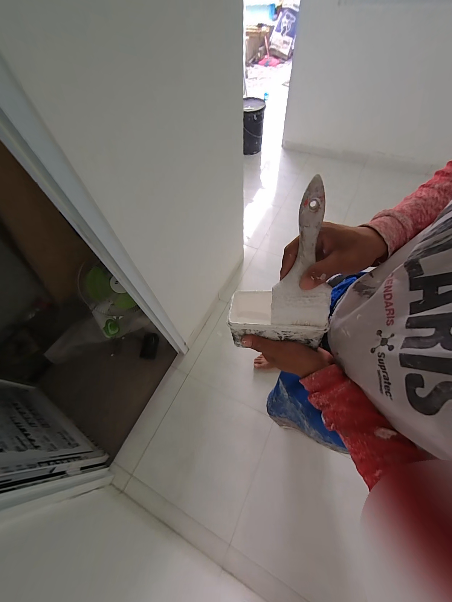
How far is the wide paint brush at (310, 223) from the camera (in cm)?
28.2
